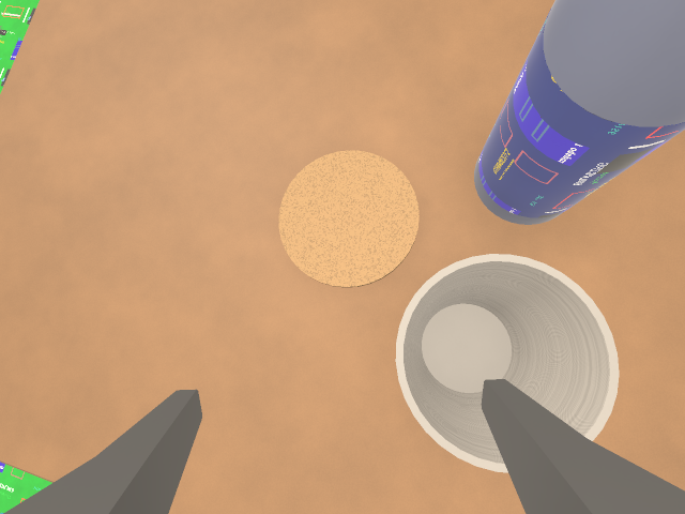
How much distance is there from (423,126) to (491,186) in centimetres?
6.8

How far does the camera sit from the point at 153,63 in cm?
29.0

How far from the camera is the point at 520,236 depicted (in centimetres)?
22.9

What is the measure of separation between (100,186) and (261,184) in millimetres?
123

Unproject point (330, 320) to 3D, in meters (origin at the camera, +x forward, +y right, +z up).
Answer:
(0.236, -0.008, -0.040)

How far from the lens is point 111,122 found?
0.285m

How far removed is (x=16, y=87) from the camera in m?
0.304

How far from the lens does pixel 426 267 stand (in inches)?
9.19

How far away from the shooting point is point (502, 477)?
20.7 cm

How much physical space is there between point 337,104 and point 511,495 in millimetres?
259

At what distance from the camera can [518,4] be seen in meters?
0.257

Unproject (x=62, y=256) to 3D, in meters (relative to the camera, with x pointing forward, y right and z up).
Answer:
(0.270, -0.199, 0.000)

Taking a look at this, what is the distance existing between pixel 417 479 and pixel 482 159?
18.5 centimetres

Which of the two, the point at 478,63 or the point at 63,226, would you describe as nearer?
the point at 478,63

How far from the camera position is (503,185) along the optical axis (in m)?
0.198

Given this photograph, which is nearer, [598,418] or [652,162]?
[598,418]

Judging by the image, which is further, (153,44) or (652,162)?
(153,44)
